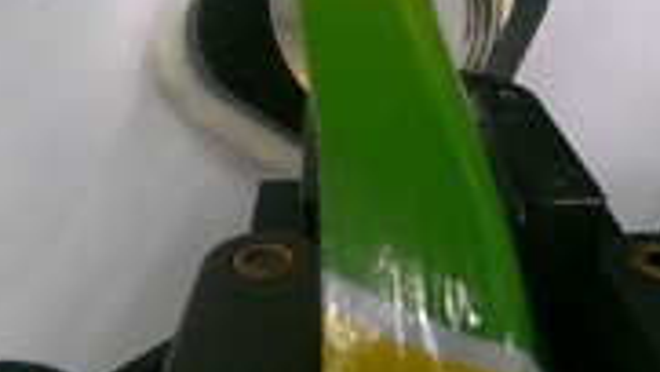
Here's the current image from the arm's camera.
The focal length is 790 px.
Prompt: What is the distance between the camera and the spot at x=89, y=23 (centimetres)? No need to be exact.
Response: 23

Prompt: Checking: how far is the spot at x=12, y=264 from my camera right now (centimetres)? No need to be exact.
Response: 23

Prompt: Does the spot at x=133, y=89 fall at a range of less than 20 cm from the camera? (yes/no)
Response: no

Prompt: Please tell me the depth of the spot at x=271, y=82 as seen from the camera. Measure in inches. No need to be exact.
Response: 7

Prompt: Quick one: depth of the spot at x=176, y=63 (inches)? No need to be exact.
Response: 9

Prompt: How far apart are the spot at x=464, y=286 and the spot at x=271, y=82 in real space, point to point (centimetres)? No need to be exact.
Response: 11

